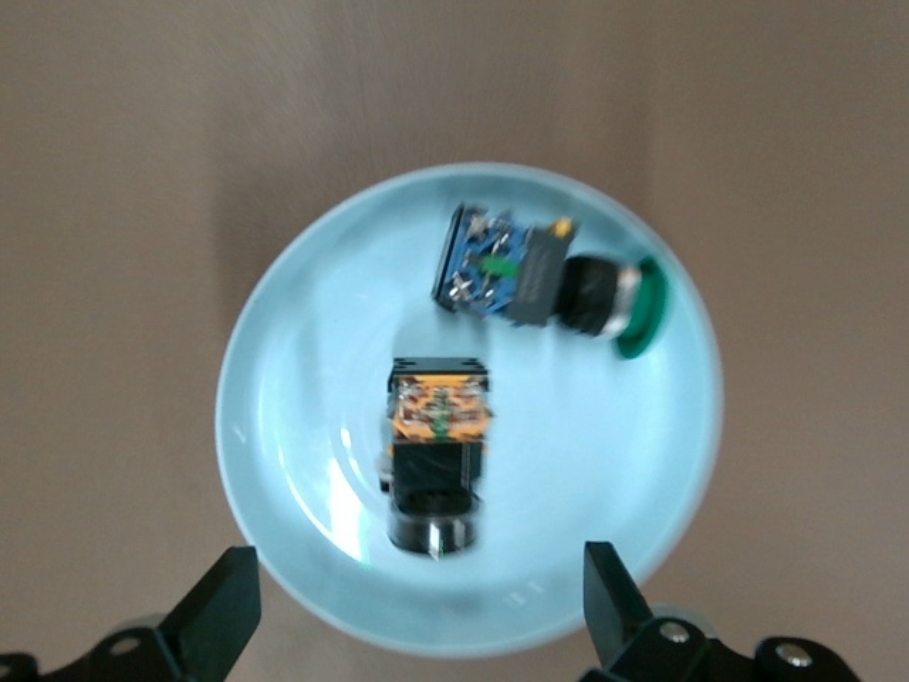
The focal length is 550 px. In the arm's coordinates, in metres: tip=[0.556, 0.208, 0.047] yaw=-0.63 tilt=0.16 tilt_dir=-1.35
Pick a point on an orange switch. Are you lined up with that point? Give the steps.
Orange switch: pixel (438, 458)
Going straight down, the gripper lands at: (418, 507)
Error right in the picture ≈ 0.007 m
Error up in the picture ≈ 0.018 m
Picture right, in the arm's axes = (cos(yaw), sin(yaw)) = (cos(-0.63), sin(-0.63)) = (0.808, -0.589)
Picture up, in the arm's axes = (-sin(yaw), cos(yaw)) = (0.589, 0.808)
Move = error right × picture right + error up × picture up = 0.007 × (0.808, -0.589) + 0.018 × (0.589, 0.808) = (0.016, 0.010) m
Goal = tip + move = (0.556, 0.208) + (0.016, 0.010) = (0.572, 0.218) m
Distance to move = √(0.016² + 0.010²) = 0.019 m
Lined up (within 0.02 m)? 0.019 < 0.02, so yes
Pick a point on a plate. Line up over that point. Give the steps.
Plate: pixel (306, 357)
Going straight down, the gripper lands at: (418, 507)
Error right in the picture ≈ -0.039 m
Error up in the picture ≈ 0.051 m
Picture right, in the arm's axes = (cos(yaw), sin(yaw)) = (cos(-0.63), sin(-0.63)) = (0.808, -0.589)
Picture up, in the arm's axes = (-sin(yaw), cos(yaw)) = (0.589, 0.808)
Move = error right × picture right + error up × picture up = -0.039 × (0.808, -0.589) + 0.051 × (0.589, 0.808) = (-0.001, 0.064) m
Goal = tip + move = (0.556, 0.208) + (-0.001, 0.064) = (0.555, 0.272) m
Distance to move = √((-0.001)² + 0.064²) = 0.064 m
Lined up to begin with (within 0.02 m)? 0.064 ≥ 0.02, so no
